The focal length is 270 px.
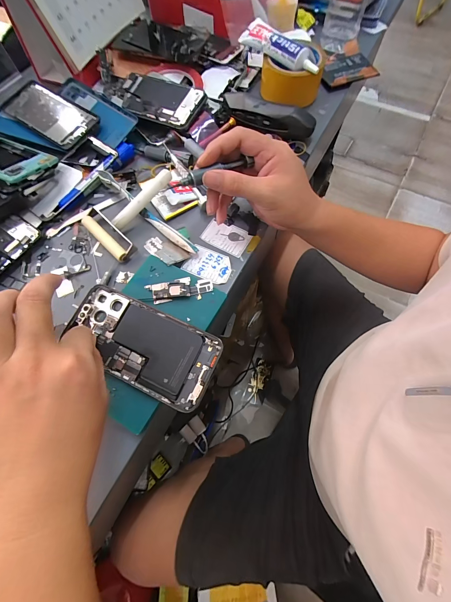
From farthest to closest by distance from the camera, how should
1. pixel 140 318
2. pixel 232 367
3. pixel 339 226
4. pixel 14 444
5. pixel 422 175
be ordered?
1. pixel 422 175
2. pixel 232 367
3. pixel 339 226
4. pixel 140 318
5. pixel 14 444

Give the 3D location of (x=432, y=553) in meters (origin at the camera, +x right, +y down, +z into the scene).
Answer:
(0.127, 0.155, 0.166)

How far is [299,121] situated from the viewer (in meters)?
0.379

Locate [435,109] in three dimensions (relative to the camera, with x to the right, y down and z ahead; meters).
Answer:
(1.136, -1.034, 1.458)

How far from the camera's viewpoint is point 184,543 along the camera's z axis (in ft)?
1.278

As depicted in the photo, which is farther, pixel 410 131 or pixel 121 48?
pixel 410 131

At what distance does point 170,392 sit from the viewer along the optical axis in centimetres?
25.8

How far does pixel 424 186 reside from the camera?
4.186 ft

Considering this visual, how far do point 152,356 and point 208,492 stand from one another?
0.991ft

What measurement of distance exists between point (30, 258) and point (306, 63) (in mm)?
466

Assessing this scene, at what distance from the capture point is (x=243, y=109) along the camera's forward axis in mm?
399

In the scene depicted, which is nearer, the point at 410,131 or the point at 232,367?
the point at 232,367

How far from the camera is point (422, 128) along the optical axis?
55.84 inches

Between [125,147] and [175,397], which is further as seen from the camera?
[125,147]

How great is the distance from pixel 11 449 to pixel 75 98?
50.5 centimetres

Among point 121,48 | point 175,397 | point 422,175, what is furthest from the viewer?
point 422,175

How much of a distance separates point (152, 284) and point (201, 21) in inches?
20.47

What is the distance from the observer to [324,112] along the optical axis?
0.432 m

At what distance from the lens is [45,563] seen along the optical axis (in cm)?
14.9

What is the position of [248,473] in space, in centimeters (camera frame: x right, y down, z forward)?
(3.9, 29.7, 46.4)

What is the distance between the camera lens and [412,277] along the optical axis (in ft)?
1.291

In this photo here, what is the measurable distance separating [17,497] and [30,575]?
0.127 feet

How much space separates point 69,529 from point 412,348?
29.2cm
